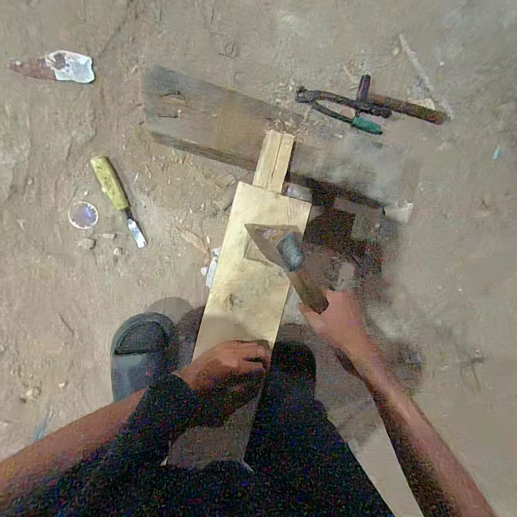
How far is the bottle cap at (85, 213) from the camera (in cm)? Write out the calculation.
Opposite edges: (67, 215), (98, 215)
Physical span across the view ≈ 6.3 cm
Span in pixels = 98 - 67 = 31 px
Focal length ≈ 280 px
Distance = focal length * physical span / span in pixels = 280 * 6.3 / 31 = 56.9 cm
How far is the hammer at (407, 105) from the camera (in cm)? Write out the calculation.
Opposite edges: (357, 89), (450, 118)
Physical span across the view ≈ 22.6 cm
Span in pixels = sqrt((450 - 357)^2 + (118 - 89)^2) = 97 px
Distance = focal length * physical span / span in pixels = 280 * 22.6 / 97 = 65.2 cm
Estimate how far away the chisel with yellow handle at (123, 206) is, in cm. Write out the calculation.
Opposite edges: (97, 155), (141, 248)
Physical span across the view ≈ 20.6 cm
Span in pixels = sqrt((141 - 97)^2 + (248 - 155)^2) = 103 px
Distance = focal length * physical span / span in pixels = 280 * 20.6 / 103 = 56.0 cm
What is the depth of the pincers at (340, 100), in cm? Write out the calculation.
Opposite edges: (297, 89), (389, 116)
Physical span across the view ≈ 21.5 cm
Span in pixels = sqrt((389 - 297)^2 + (116 - 89)^2) = 96 px
Distance = focal length * physical span / span in pixels = 280 * 21.5 / 96 = 62.7 cm
